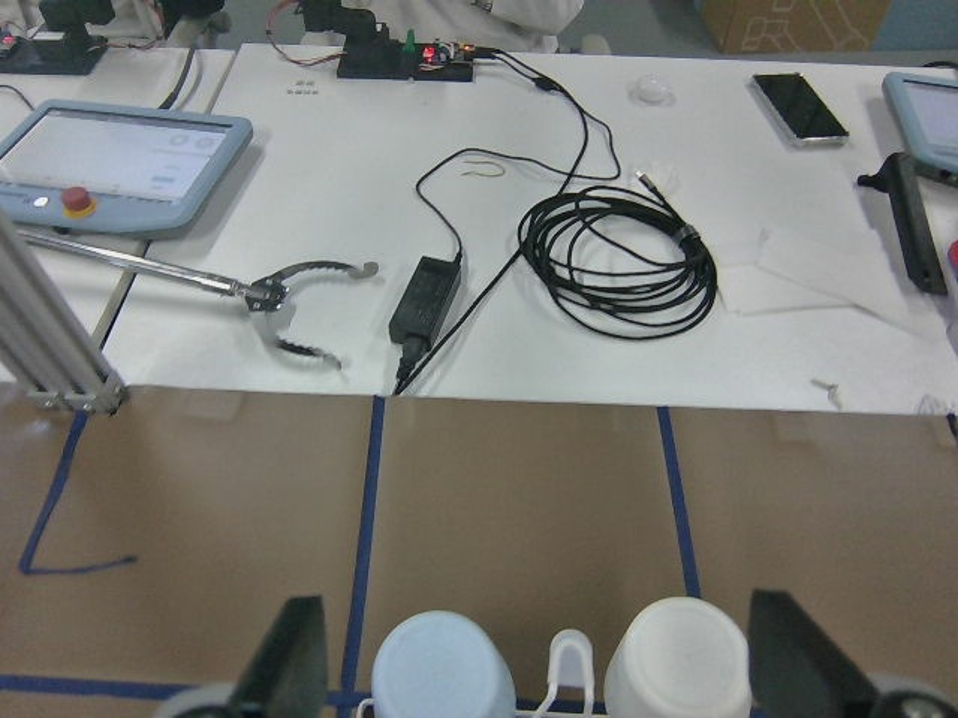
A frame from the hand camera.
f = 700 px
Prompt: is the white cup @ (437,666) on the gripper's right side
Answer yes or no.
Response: No.

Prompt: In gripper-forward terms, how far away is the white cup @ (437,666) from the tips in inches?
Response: 5.5 inches.

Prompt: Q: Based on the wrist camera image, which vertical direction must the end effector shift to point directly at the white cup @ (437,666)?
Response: Down.

